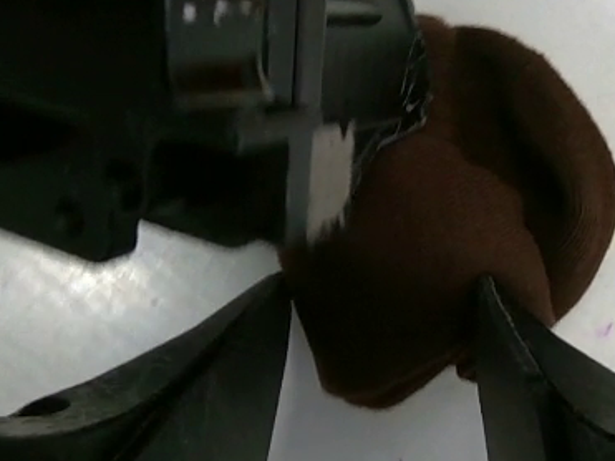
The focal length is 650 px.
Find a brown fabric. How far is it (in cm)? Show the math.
Location: (504, 189)
Edges: (354, 401), (554, 71)
Size in pixels = √((554 − 354)² + (401 − 71)²) = 386 px
True size ≈ 8.6 cm
Distance from the camera = focal length × true size / size in pixels = 650 × 8.6 / 386 = 14.5 cm
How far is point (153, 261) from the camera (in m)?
0.157
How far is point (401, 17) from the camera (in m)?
0.117
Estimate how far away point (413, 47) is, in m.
0.125
